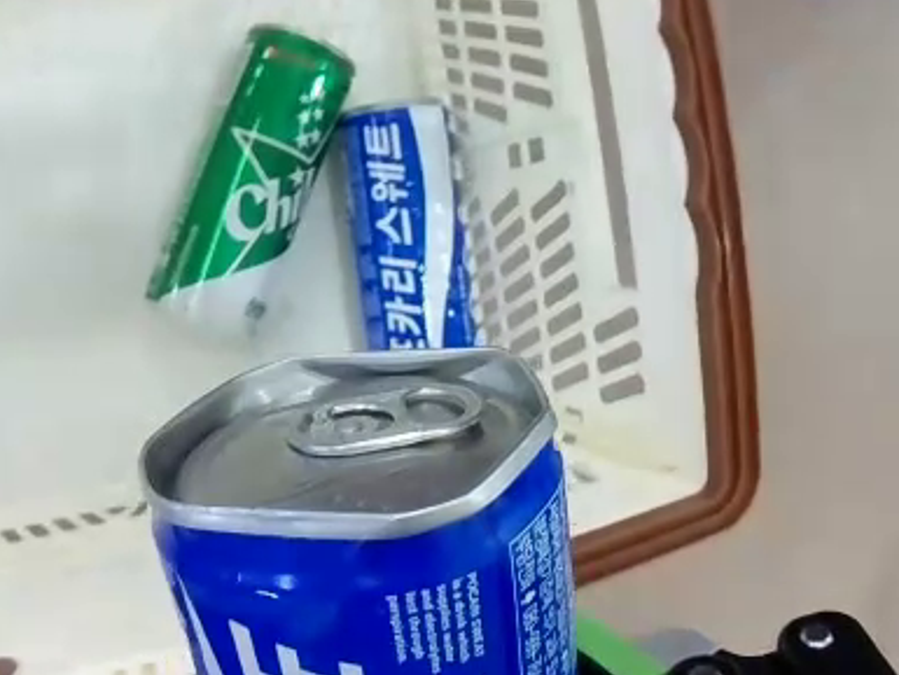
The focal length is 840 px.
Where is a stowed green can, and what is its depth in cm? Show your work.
Location: (237, 225)
Edge pixels: (197, 321), (310, 39)
Apparent span = √((310 - 197)² + (321 - 39)²) = 304 px
Real span ≈ 13.2 cm
Distance from the camera = focal length × real span / apparent span = 840 × 13.2 / 304 = 36.5 cm
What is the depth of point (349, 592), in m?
0.085
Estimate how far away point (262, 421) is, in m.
0.108
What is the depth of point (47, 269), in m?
0.363
